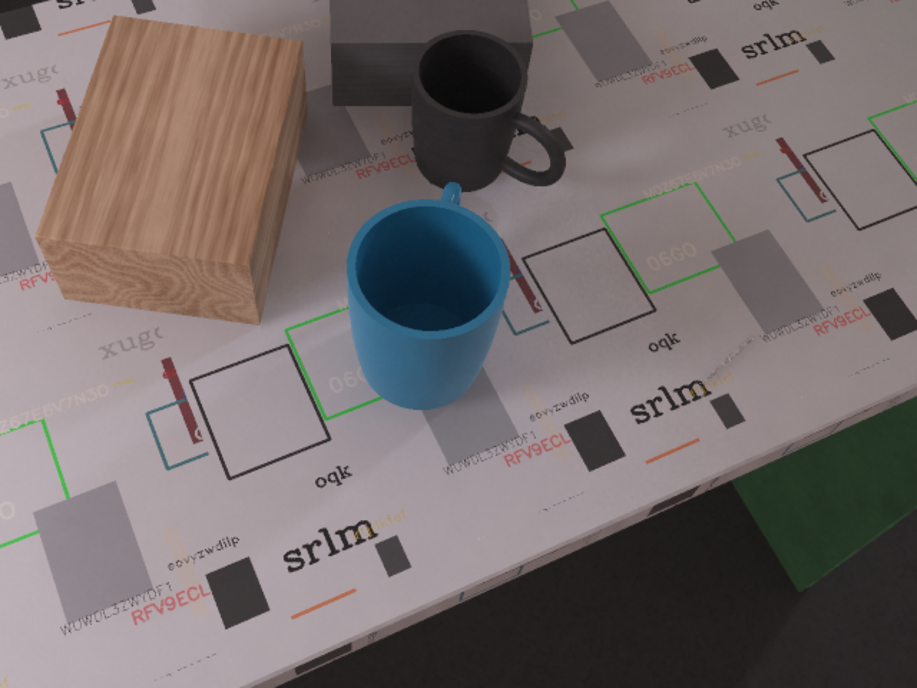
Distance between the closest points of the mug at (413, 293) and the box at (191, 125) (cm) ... 6
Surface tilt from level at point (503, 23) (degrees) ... 0
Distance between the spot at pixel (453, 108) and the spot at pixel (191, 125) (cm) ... 19
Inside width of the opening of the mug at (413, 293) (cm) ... 8
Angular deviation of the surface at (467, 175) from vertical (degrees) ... 5
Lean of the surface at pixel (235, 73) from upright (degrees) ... 90
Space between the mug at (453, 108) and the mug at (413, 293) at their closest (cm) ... 4
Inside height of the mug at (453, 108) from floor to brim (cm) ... 8
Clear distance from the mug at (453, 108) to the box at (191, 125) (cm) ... 7
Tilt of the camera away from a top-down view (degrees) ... 28
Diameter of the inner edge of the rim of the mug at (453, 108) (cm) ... 6
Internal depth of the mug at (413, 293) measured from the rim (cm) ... 10
